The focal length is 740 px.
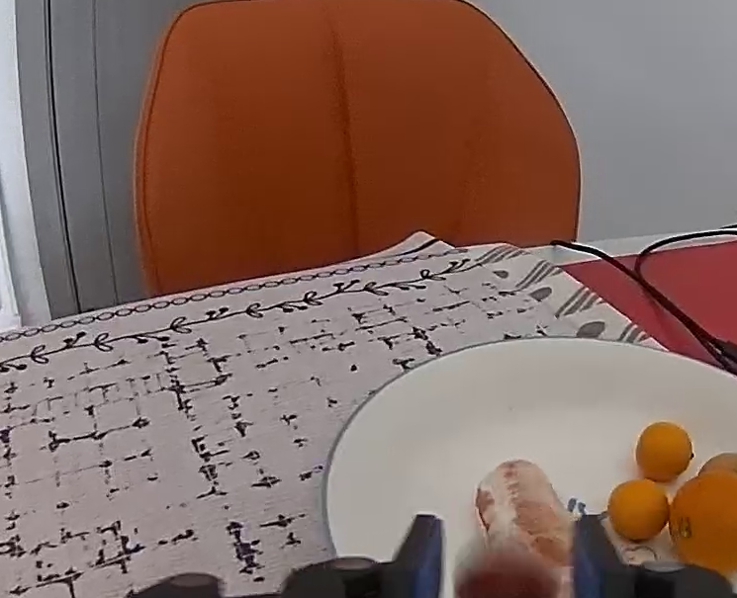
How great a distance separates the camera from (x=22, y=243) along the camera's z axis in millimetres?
1507

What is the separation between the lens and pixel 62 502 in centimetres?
28.1

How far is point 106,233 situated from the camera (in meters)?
1.583

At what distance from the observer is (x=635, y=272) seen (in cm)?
49.2

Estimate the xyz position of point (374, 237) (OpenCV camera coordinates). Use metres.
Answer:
(0.005, -0.064, 0.775)

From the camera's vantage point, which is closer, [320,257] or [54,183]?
[320,257]

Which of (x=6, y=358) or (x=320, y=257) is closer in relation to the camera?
(x=6, y=358)

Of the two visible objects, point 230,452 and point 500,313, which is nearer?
point 230,452

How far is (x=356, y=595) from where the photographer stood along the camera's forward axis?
98 millimetres

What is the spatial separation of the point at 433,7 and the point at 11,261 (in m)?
1.159

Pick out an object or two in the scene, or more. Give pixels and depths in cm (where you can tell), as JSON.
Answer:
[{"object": "white plate", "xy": [361, 431], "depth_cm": 27.3}, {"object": "peeled citrus segment", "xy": [524, 510], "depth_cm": 25.0}, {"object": "orange chair", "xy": [351, 144], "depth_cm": 75.0}, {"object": "blurred dark red cherry", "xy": [505, 594]}, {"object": "brownish-green round fruit", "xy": [733, 465]}]

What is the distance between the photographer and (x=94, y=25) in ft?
4.559

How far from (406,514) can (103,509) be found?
125 mm

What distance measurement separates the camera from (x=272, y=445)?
31.4 cm

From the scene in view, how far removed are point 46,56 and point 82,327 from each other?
47.58 inches

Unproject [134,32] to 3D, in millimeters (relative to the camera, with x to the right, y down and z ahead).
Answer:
(-511, -559, 1431)

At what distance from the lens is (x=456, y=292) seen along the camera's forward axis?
0.444 meters

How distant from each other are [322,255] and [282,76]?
0.181 m
